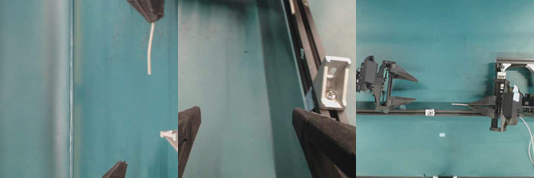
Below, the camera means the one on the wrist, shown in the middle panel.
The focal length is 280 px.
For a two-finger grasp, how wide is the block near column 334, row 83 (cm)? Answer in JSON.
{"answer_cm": 2.6}
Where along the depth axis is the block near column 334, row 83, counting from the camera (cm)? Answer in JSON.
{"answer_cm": 22.0}
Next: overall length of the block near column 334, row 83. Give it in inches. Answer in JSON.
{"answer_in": 1.5}
